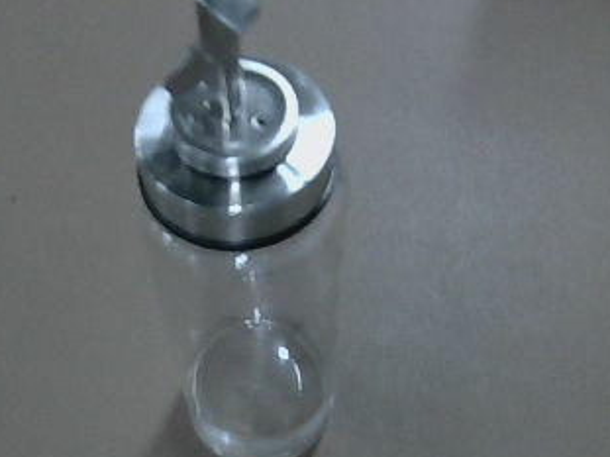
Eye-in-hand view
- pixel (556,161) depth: 17.0 inches
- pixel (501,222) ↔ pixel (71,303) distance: 7.6 inches
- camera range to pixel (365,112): 17.5 inches
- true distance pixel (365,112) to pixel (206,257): 8.2 inches
